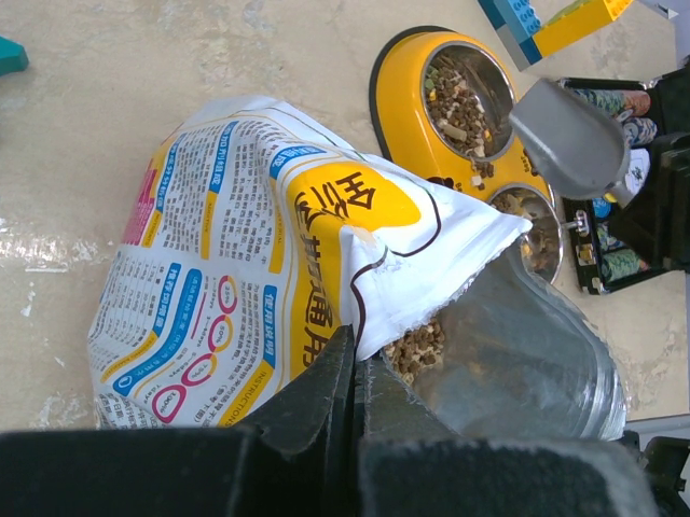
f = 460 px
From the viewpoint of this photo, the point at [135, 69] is 40.9 centimeters away.
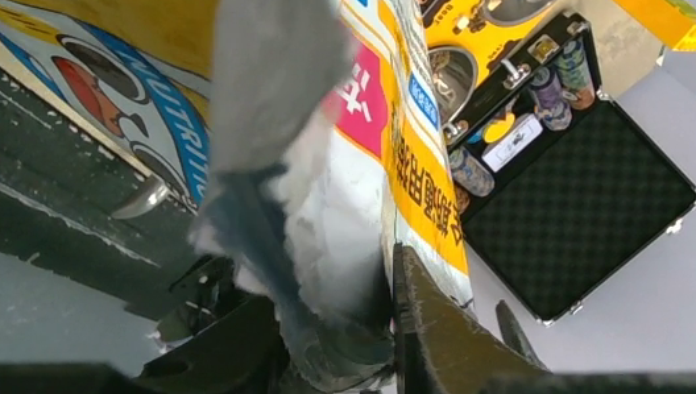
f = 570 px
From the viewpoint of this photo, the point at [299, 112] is 8.5 centimeters away.
